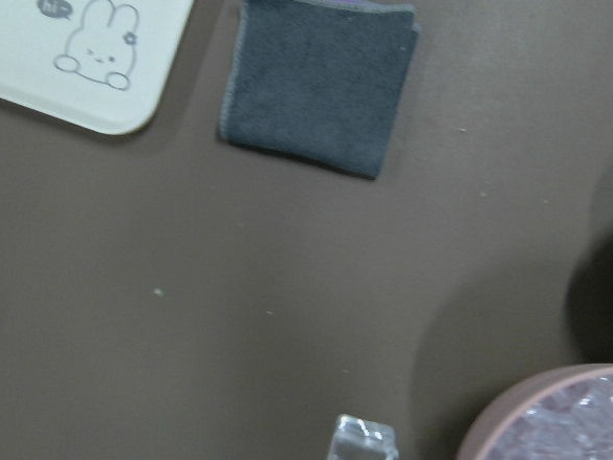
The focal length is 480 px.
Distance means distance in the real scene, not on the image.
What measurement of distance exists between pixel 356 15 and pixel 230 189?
0.158 m

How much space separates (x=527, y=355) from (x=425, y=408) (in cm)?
8.3

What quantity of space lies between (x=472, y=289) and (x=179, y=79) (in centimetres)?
26.8

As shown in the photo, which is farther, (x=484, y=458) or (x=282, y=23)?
(x=282, y=23)

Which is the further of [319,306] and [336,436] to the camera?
[319,306]

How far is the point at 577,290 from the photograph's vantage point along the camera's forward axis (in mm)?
350

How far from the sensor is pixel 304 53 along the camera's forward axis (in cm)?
35.5

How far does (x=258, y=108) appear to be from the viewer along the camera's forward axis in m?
0.351

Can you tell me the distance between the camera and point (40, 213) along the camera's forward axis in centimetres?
36.5

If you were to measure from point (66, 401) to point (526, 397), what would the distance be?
0.316 meters

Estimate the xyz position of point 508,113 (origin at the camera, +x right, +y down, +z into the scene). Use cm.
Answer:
(15.0, -8.6, 35.8)

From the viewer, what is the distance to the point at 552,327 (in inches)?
13.75

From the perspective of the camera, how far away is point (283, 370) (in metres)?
0.354

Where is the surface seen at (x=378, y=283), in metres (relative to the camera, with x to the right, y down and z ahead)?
(0.053, 0.039, 0.355)

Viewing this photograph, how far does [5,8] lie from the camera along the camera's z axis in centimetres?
37.2

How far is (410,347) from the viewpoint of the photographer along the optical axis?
35.2 cm

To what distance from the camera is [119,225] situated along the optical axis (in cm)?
36.3

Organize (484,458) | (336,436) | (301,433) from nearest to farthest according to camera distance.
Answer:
(336,436)
(484,458)
(301,433)

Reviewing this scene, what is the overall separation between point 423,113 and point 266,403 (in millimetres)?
243

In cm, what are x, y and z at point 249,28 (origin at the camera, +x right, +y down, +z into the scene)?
(-4.2, -14.8, 35.8)

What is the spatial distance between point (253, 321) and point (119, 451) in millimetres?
136

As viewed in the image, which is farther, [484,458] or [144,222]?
[144,222]

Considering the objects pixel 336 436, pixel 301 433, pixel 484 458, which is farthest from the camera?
pixel 301 433
